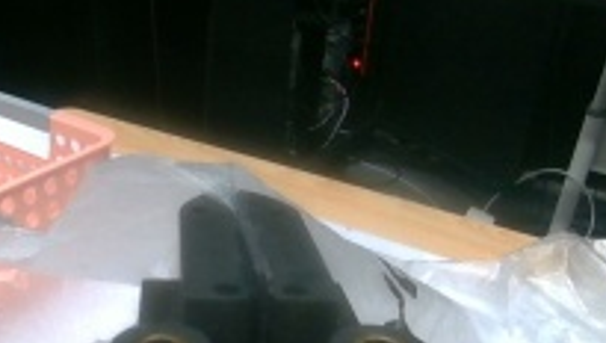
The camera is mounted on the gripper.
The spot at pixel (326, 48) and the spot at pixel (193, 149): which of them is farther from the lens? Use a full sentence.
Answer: From the camera's viewpoint, the farther of the spot at pixel (326, 48) and the spot at pixel (193, 149) is the spot at pixel (326, 48).
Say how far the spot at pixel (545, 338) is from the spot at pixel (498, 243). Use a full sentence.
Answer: The 3D distance between the spot at pixel (545, 338) and the spot at pixel (498, 243) comes to 4.8 in.
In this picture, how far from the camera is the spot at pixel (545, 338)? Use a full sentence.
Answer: The distance between the camera and the spot at pixel (545, 338) comes out to 14.1 in.
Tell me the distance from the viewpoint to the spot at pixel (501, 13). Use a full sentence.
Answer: The depth at the spot at pixel (501, 13) is 69.1 in.
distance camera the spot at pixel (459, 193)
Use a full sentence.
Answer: The picture puts the spot at pixel (459, 193) at a depth of 74.6 in.
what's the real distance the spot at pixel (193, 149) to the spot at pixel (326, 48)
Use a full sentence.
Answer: distance from the spot at pixel (193, 149) to the spot at pixel (326, 48) is roughly 54.6 in
